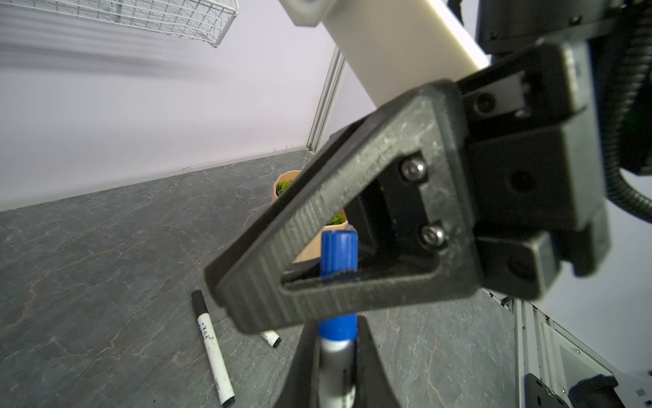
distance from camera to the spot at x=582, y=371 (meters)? 0.475 meters
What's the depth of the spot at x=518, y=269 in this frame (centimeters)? 6.7 centimeters
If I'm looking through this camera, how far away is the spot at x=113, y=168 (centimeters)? 40.7 centimeters
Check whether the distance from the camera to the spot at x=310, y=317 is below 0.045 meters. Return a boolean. false
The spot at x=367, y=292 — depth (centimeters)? 6.8 centimeters
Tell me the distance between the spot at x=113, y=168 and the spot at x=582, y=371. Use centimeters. 98.9 centimeters
